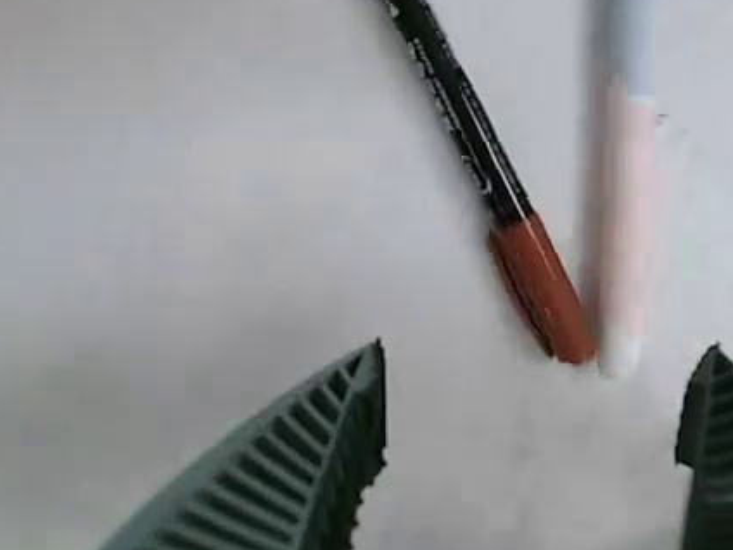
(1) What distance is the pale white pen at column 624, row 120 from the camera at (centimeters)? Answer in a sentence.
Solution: The distance between the lens and the pale white pen at column 624, row 120 is 19.3 cm.
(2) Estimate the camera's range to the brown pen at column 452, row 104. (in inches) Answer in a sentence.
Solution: From the lens, the brown pen at column 452, row 104 is about 7.4 in away.
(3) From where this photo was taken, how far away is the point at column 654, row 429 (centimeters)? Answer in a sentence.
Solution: The z-distance from the camera to the point at column 654, row 429 is 21.2 cm.
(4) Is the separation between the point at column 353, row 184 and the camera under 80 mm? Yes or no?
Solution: No.
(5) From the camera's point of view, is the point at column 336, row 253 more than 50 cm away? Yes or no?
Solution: No.
